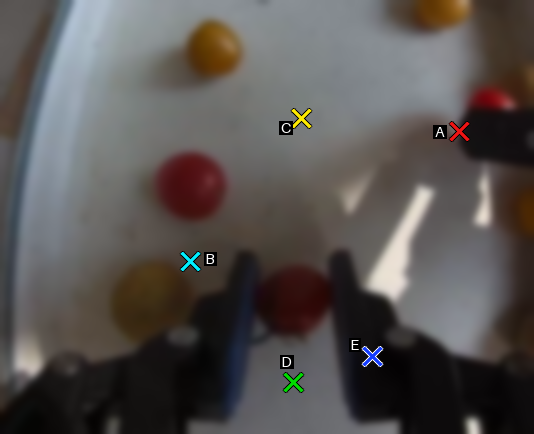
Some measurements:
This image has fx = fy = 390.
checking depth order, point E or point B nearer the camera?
point E
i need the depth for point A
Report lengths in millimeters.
127
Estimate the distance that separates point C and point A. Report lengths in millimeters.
61
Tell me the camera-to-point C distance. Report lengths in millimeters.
146
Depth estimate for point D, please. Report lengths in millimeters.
132
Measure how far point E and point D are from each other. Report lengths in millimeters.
63
